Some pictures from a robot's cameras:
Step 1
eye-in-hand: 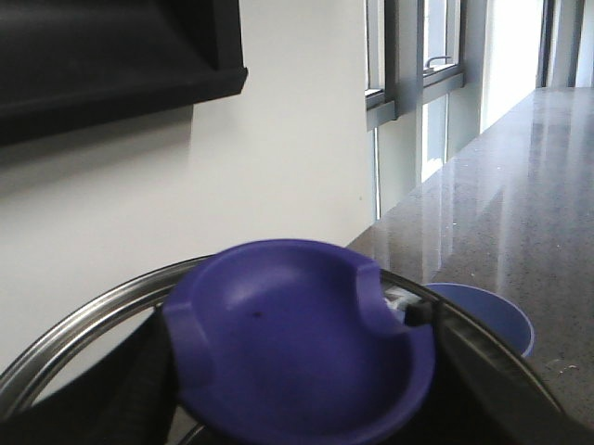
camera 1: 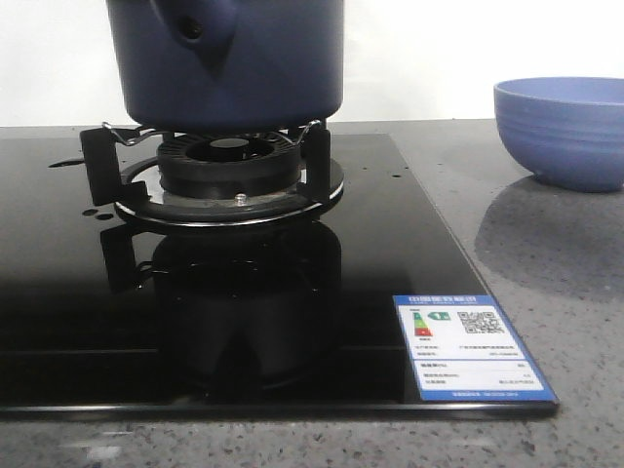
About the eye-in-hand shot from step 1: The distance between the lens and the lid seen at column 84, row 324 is 16 cm.
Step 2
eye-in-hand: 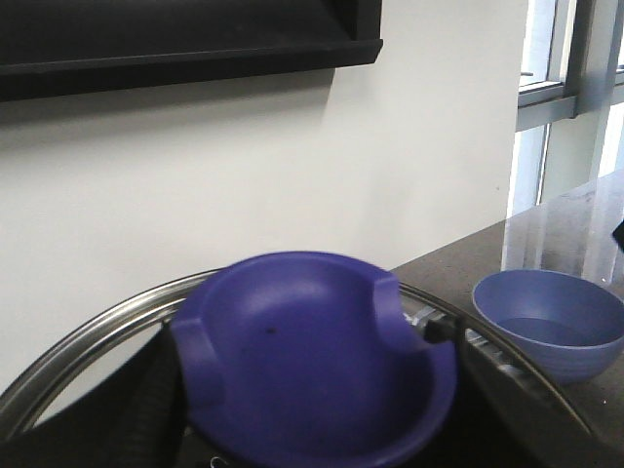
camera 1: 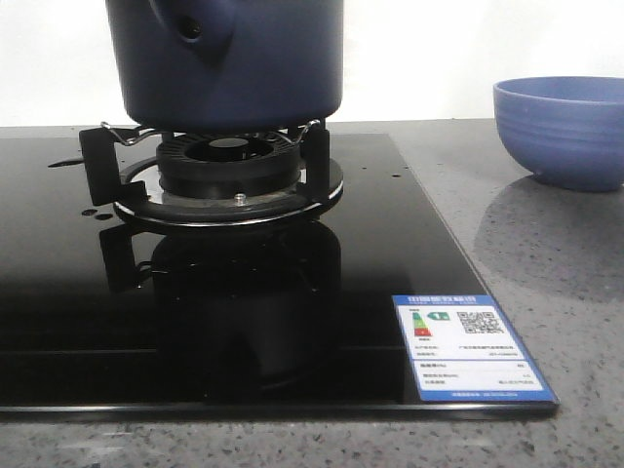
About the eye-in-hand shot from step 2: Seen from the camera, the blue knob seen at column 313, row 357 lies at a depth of 11 cm.
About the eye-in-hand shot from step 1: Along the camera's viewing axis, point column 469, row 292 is 53 cm out.
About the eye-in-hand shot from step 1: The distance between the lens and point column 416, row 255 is 72 cm.
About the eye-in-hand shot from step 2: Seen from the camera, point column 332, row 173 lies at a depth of 57 cm.
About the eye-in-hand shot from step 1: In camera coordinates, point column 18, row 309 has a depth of 34 cm.
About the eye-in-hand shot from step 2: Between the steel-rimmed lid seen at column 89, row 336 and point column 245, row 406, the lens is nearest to point column 245, row 406.
